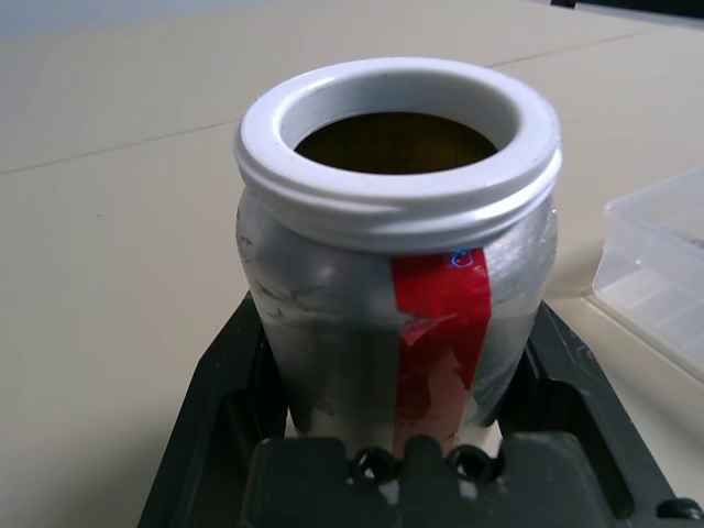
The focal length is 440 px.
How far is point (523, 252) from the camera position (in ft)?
0.206

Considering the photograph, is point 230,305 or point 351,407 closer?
point 351,407

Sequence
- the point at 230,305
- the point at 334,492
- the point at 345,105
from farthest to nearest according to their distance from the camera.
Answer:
the point at 230,305
the point at 345,105
the point at 334,492

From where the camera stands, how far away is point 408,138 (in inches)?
3.39

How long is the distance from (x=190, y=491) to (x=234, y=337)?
0.032 m

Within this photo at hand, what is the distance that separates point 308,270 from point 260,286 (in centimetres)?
1.2

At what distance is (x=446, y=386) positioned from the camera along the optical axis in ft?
0.229

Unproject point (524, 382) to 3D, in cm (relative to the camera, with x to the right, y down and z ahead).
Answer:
(3.3, 2.3, 8.4)

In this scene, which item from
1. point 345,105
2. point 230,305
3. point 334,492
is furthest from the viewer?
point 230,305

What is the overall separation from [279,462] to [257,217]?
36 mm

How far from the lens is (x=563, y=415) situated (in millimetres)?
77

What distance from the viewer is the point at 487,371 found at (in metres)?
0.072

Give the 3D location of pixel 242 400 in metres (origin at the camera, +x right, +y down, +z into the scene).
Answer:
(-0.021, 0.025, 0.078)

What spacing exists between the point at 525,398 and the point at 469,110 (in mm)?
56

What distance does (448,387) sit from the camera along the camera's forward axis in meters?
0.070

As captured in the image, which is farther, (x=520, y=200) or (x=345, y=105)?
(x=345, y=105)

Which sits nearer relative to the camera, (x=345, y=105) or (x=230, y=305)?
(x=345, y=105)

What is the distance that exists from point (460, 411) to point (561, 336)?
2.7 cm

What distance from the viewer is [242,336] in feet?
0.294

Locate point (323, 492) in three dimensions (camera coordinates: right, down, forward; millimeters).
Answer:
(-4, 29, 56)

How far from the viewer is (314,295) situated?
6.2 cm

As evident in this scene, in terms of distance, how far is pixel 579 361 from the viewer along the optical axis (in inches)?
3.16

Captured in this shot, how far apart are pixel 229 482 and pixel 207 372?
0.78 inches
